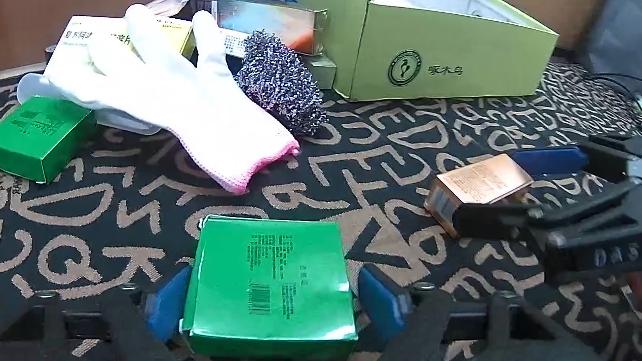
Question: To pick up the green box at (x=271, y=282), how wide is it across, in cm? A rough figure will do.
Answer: Around 6 cm

